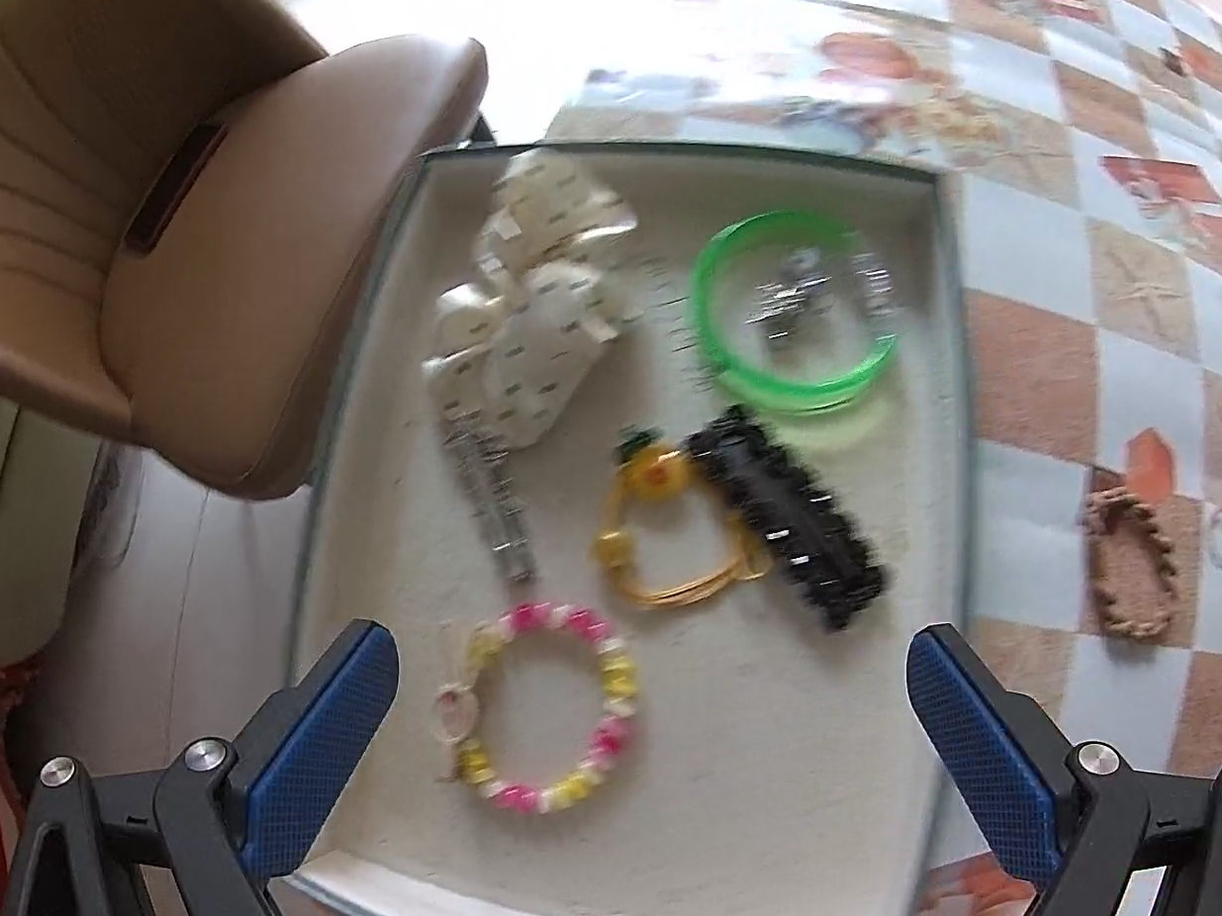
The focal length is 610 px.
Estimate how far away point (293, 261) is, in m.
0.42
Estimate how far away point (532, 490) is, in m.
0.21
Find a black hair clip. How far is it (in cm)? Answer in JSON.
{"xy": [820, 553], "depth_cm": 18.6}
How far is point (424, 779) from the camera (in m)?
0.19
